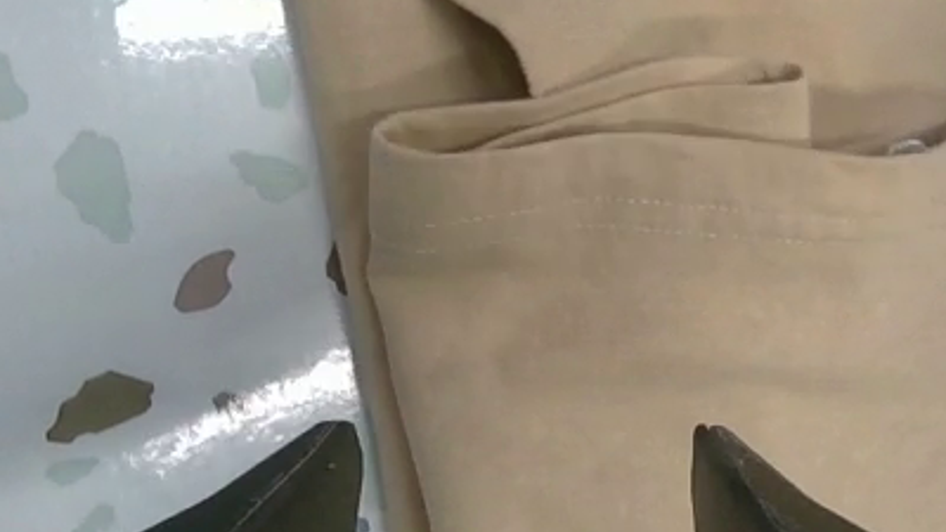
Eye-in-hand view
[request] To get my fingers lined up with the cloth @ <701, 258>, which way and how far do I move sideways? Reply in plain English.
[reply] Should be 1.5 inches right.
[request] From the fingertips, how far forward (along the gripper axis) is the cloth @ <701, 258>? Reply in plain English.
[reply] Roughly 2.5 inches ahead of the tips.
